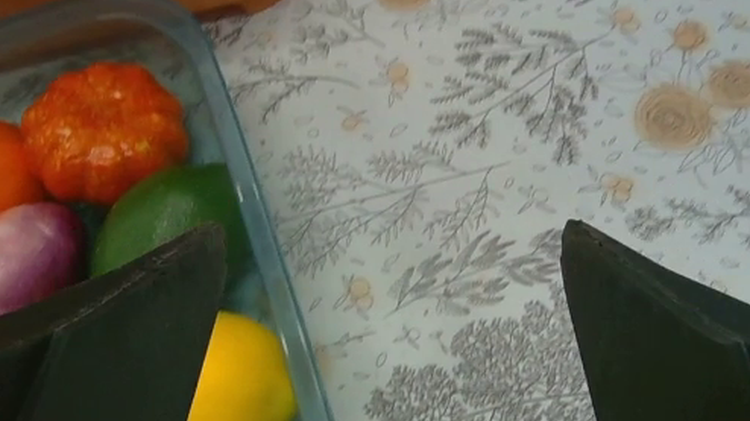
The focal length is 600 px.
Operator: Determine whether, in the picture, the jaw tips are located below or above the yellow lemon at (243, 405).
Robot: Above.
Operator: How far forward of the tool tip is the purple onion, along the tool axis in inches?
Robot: Around 2.1 inches.
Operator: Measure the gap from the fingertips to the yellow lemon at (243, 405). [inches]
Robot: Around 5.2 inches.
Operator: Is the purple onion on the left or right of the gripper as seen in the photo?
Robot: Left.
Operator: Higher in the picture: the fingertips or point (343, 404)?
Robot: The fingertips.
